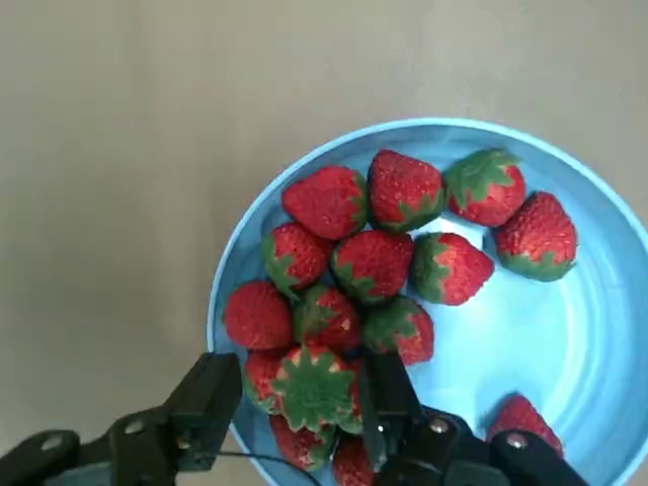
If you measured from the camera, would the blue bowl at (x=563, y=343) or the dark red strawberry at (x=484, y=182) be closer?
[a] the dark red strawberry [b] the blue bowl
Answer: [a] the dark red strawberry
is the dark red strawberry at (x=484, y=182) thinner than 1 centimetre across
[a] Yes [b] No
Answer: [b] No
